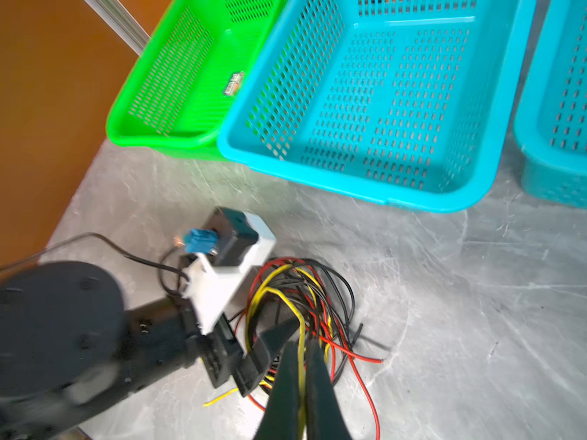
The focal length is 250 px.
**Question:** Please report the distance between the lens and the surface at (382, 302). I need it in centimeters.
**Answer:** The range from the camera to the surface at (382, 302) is 26.0 cm.

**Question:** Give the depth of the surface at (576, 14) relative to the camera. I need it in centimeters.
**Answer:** The estimated depth of the surface at (576, 14) from the camera is 27.1 cm.

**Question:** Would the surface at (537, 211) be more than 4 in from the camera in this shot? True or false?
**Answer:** True.

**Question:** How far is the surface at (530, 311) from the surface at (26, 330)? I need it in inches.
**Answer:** The distance of the surface at (530, 311) from the surface at (26, 330) is about 13.6 in.

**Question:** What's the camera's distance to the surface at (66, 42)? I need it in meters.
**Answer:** Relative to the camera, the surface at (66, 42) sits at a depth of 0.575 m.

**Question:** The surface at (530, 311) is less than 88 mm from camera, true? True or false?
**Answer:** False.

